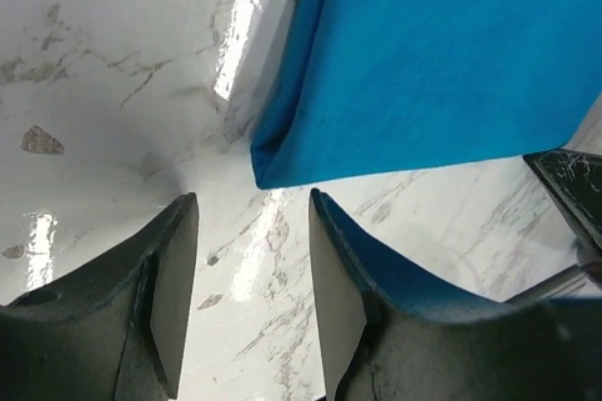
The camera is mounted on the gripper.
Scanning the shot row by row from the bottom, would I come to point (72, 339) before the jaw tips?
Yes.
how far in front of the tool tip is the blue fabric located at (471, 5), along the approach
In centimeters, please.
6.0 centimeters or so.
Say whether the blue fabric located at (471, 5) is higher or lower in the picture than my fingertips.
In the picture, the blue fabric located at (471, 5) appears higher than the fingertips.
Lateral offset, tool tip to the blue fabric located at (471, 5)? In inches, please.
2.9 inches to the right, approximately.
